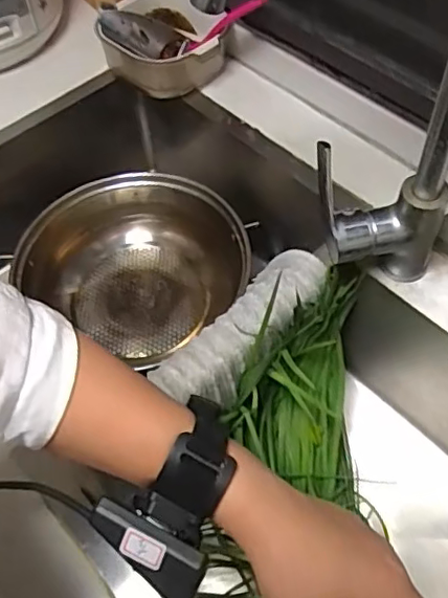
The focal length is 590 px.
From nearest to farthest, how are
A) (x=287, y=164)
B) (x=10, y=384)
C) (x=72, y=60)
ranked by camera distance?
(x=10, y=384), (x=287, y=164), (x=72, y=60)

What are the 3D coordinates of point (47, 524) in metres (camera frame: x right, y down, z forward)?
(-0.139, 0.176, 0.475)

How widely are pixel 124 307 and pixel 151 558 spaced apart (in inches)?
19.20

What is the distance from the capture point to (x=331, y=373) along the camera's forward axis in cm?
67.3

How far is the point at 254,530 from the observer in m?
0.326

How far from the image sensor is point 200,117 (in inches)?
30.11

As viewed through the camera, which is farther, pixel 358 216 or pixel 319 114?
pixel 319 114

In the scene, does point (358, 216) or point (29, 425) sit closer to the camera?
point (29, 425)

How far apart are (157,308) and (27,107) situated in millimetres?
315

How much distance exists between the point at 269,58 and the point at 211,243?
0.260 meters

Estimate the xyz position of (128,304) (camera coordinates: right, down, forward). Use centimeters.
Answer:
(-12.8, 0.6, 79.2)

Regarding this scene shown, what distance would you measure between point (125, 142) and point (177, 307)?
0.276 metres

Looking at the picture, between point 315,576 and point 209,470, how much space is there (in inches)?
2.94

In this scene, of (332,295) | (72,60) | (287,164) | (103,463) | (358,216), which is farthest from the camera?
(72,60)

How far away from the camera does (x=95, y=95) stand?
0.796 m

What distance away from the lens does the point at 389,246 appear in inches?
21.48

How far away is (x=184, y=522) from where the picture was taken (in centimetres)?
34.0

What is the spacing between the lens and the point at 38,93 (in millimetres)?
773

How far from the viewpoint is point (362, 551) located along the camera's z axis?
0.330 m

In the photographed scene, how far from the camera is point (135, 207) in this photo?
830mm

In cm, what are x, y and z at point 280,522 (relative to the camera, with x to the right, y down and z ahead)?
(2.9, 11.8, 32.7)

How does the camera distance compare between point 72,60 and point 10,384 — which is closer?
point 10,384

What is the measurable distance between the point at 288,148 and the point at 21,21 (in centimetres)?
38.2
